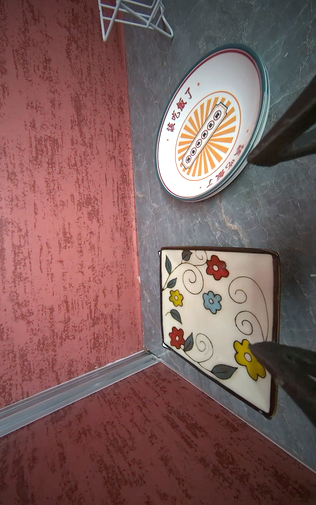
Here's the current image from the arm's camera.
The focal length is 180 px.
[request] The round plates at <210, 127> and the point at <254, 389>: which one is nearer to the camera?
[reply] point at <254, 389>
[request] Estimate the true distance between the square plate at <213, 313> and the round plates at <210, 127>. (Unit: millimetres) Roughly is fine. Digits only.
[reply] 295
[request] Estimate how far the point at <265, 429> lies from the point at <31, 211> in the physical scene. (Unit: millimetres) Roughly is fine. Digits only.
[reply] 543
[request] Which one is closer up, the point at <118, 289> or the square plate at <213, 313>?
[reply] square plate at <213, 313>
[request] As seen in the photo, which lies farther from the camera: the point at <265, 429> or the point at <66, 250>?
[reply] point at <66, 250>
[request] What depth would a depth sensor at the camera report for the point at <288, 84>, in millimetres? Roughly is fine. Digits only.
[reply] 214
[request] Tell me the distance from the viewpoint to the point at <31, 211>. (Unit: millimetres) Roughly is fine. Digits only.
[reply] 382
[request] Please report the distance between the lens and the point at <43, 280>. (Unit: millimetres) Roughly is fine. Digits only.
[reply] 395
